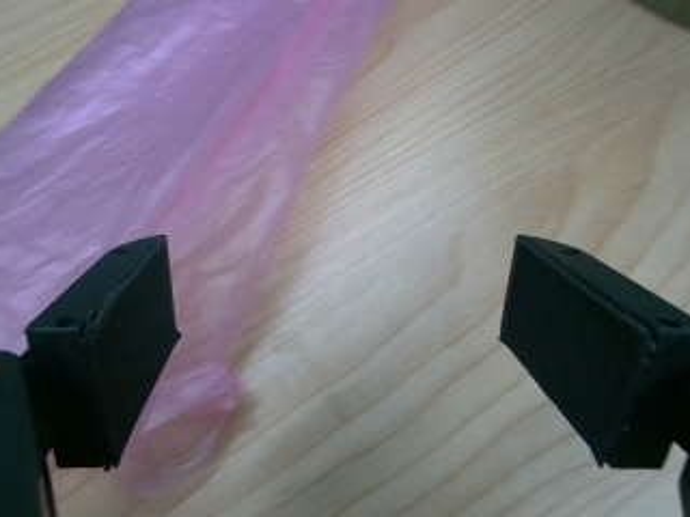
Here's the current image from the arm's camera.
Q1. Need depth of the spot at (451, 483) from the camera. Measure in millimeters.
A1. 127 millimeters

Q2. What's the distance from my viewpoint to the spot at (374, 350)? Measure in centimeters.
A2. 14.7 centimeters

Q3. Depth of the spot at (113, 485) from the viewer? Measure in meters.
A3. 0.130 meters

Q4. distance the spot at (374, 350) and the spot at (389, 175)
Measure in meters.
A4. 0.068 meters

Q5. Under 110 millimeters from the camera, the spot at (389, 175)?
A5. no

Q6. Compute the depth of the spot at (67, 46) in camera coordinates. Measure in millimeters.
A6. 234 millimeters

